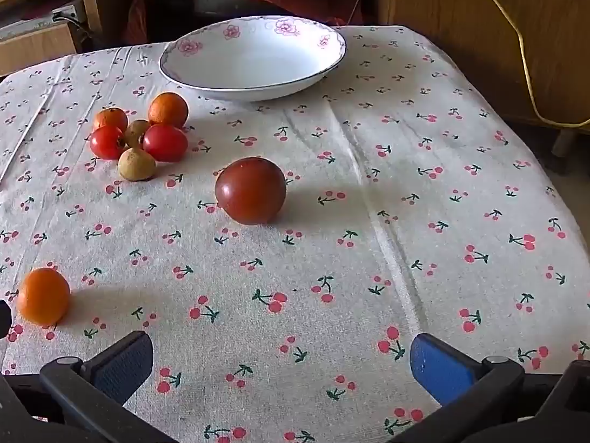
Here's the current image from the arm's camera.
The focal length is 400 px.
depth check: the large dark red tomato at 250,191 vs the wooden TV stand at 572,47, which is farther I think the wooden TV stand.
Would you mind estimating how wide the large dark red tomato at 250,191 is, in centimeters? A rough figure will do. About 4 centimeters.
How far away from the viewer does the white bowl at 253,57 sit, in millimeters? 403 millimeters.
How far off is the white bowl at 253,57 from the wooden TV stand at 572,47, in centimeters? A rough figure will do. 47 centimeters or so.
